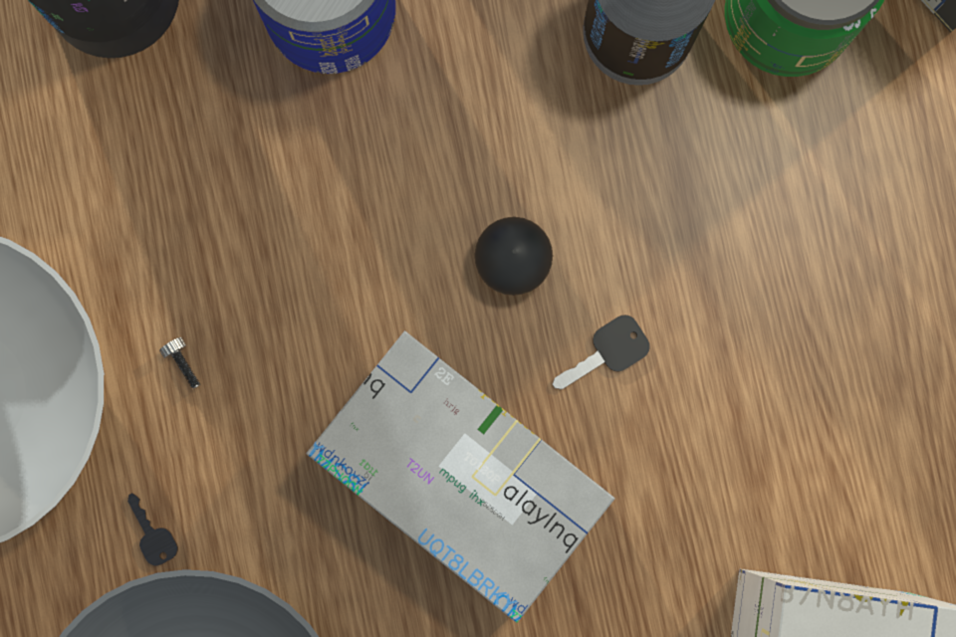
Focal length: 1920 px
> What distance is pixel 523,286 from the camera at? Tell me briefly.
The z-distance from the camera to pixel 523,286 is 103.4 centimetres.
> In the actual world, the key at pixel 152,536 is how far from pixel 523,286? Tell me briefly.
The distance from the key at pixel 152,536 to pixel 523,286 is 24.5 centimetres.
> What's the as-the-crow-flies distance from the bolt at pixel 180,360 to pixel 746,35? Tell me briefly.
Between the bolt at pixel 180,360 and pixel 746,35, the distance is 35.5 centimetres.
